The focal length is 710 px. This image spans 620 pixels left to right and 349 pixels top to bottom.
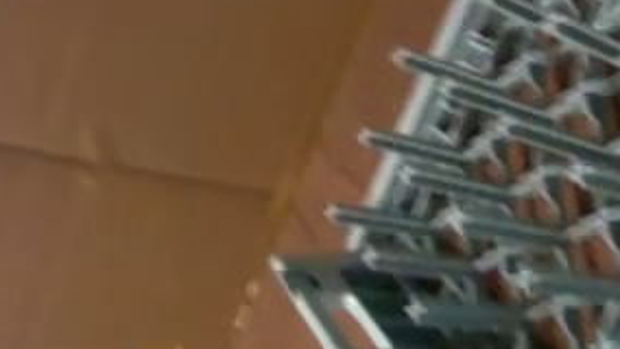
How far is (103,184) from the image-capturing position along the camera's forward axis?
2.048ft

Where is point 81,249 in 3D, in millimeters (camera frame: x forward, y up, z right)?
(639, -61, -182)

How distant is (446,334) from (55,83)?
356mm

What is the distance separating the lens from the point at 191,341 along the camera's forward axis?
712mm

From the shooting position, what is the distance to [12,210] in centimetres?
60.6

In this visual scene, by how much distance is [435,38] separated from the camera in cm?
53.9

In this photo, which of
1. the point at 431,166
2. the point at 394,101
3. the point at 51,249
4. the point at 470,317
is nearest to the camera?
the point at 470,317

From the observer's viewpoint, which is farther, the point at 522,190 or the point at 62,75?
the point at 62,75

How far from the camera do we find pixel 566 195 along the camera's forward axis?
0.379 meters

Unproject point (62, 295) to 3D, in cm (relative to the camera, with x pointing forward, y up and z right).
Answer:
(64.8, -9.9, -19.9)

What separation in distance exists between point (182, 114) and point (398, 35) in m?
0.192

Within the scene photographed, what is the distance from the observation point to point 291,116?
2.168 ft

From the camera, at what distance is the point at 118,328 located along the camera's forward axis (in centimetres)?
68.0

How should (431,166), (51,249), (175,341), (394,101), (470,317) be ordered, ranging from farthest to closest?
(175,341), (51,249), (394,101), (431,166), (470,317)

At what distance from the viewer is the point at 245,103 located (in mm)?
641

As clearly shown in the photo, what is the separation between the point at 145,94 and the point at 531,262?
35.1 centimetres

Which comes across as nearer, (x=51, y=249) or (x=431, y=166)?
(x=431, y=166)

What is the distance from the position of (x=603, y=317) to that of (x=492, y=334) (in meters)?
0.072

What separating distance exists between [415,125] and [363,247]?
9.4cm

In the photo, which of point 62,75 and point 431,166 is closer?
point 431,166

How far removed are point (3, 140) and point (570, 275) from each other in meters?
0.431

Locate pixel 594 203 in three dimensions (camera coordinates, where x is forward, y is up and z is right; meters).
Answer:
(0.359, -0.016, 0.152)

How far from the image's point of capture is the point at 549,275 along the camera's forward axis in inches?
14.70
